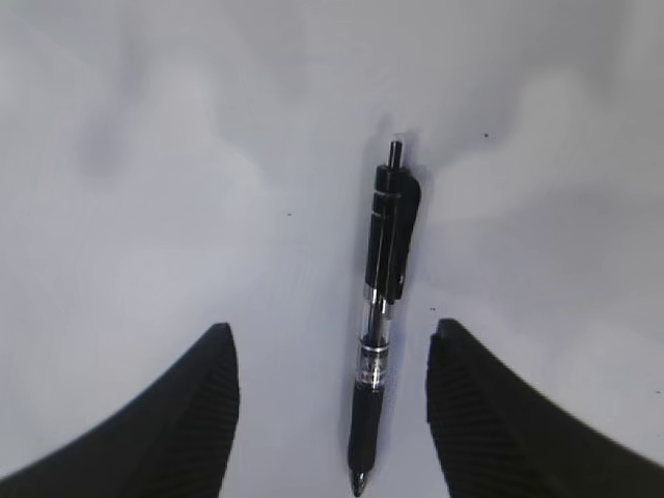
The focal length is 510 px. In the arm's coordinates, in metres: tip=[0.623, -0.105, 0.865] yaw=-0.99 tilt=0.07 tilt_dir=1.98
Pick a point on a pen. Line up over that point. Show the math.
Pen: pixel (381, 312)
Where the gripper would land: (337, 221)
Offset right in the picture ≈ 0.017 m
Offset up in the picture ≈ -0.032 m
Picture right, in the arm's axes = (cos(yaw), sin(yaw)) = (cos(-0.99), sin(-0.99)) = (0.549, -0.836)
Picture up, in the arm's axes = (-sin(yaw), cos(yaw)) = (0.836, 0.549)
Move = offset right * picture right + offset up * picture up = 0.017 * (0.549, -0.836) + (-0.032) * (0.836, 0.549) = (-0.017, -0.032) m
New position = tip + move = (0.623, -0.105) + (-0.017, -0.032) = (0.606, -0.137) m
Distance to move = sqrt((-0.017)^2 + (-0.032)^2) = 0.036 m
Lined up before moving (within 0.02 m)? 0.036 >= 0.02, so no
